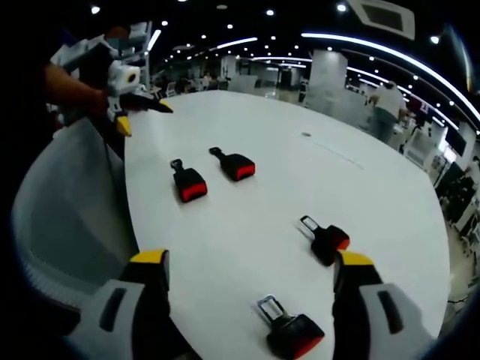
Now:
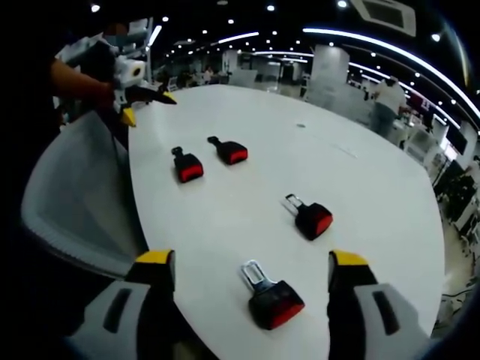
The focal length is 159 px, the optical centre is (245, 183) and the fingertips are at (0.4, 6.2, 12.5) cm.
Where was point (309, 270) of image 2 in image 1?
[327, 298]
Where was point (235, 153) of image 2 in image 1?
[242, 168]
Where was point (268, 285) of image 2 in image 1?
[287, 319]
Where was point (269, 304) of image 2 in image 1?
[290, 339]
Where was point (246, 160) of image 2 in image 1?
[253, 176]
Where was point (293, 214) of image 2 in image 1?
[309, 238]
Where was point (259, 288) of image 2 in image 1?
[279, 323]
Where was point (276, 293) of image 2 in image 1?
[296, 327]
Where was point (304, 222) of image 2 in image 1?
[322, 247]
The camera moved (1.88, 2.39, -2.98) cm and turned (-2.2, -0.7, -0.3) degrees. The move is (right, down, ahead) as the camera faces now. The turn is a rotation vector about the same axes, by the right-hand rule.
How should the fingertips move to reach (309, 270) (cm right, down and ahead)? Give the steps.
Match in image 1: (327, 298)
Lens distortion: too large to triangulate
Depth by eye ≈ 17.7 cm
Right of the camera ≈ 8.5 cm
Down from the camera ≈ 11.6 cm
Offset = (right, down, depth) − fingertips = (8.5, 11.6, 17.7) − (0.4, 6.2, 12.5) = (8.1, 5.4, 5.2) cm
Is that point where the fingertips would close? no
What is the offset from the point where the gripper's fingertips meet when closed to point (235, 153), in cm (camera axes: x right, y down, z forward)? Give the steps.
Match in image 1: (242, 168)
Lens distortion: small
With the camera's turn undone = (242, 168) rotated by (2.2, 0.7, 0.3) degrees = (244, 162)
Shift in x = 244 − 235 = 9 px, too small to triangulate
Depth by eye ≈ 33.3 cm
Right of the camera ≈ -2.1 cm
Down from the camera ≈ -6.5 cm
Offset = (right, down, depth) − fingertips = (-2.1, -6.5, 33.3) − (0.4, 6.2, 12.5) = (-2.5, -12.7, 20.8) cm
Is that point where the fingertips would close? no
